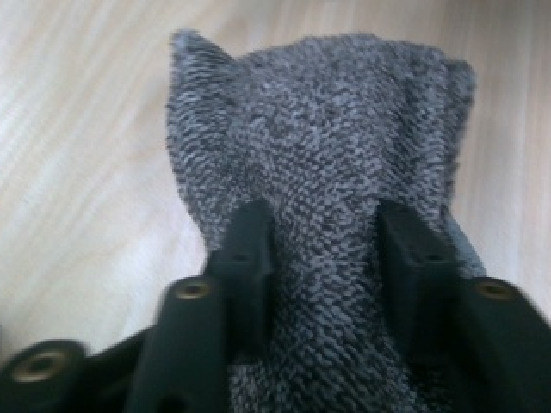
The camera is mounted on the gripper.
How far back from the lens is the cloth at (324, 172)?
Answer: About 3.8 inches.
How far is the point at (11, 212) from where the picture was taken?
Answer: About 5.2 inches.
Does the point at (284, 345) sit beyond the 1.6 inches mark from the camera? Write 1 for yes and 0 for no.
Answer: 1
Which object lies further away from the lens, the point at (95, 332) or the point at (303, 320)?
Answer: The point at (95, 332).
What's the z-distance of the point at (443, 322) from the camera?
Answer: About 2.9 inches.
